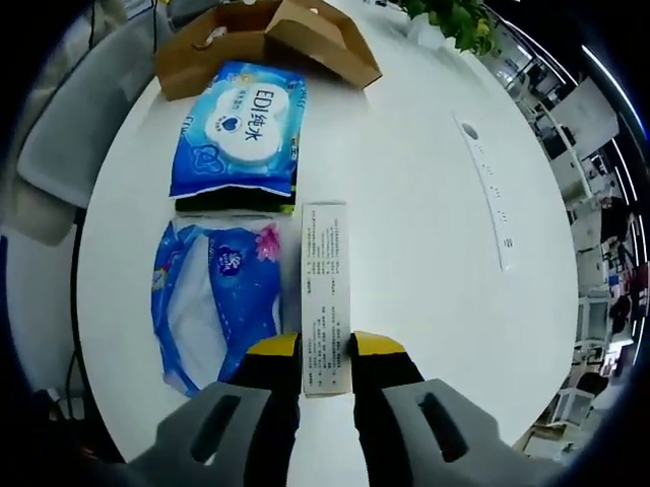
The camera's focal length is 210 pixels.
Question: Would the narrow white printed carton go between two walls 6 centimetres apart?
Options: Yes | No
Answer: Yes

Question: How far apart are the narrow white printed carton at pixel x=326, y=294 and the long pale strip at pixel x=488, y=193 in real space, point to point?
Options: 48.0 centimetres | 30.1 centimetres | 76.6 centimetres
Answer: 30.1 centimetres

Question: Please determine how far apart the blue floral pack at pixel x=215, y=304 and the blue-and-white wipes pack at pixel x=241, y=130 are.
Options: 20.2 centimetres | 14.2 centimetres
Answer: 14.2 centimetres

